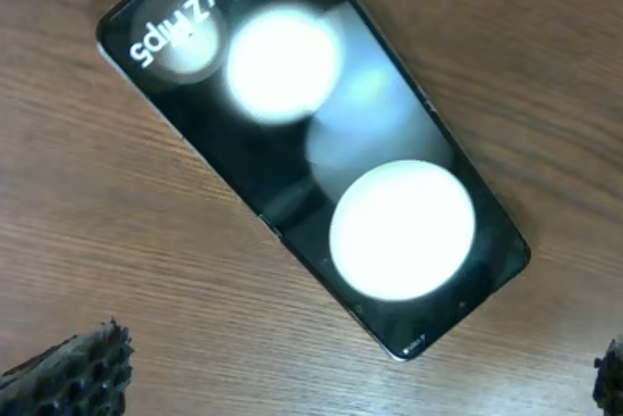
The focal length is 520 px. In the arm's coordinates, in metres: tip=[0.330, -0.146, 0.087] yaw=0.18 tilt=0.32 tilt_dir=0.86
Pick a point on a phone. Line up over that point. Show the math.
Phone: pixel (249, 46)
Where the gripper would land: (305, 211)
Gap right in the picture ≈ -0.017 m
Gap up in the picture ≈ 0.056 m
Picture right, in the arm's axes = (cos(yaw), sin(yaw)) = (cos(0.18), sin(0.18)) = (0.984, 0.179)
Picture up, in the arm's axes = (-sin(yaw), cos(yaw)) = (-0.179, 0.984)
Move = gap right · picture right + gap up · picture up = -0.017 · (0.984, 0.179) + 0.056 · (-0.179, 0.984) = (-0.027, 0.052) m
Goal = tip + move = (0.330, -0.146) + (-0.027, 0.052) = (0.303, -0.094) m
Length of the move = √((-0.027)² + 0.052²) = 0.059 m
Lined up to begin with (within 0.02 m)? 0.059 ≥ 0.02, so no
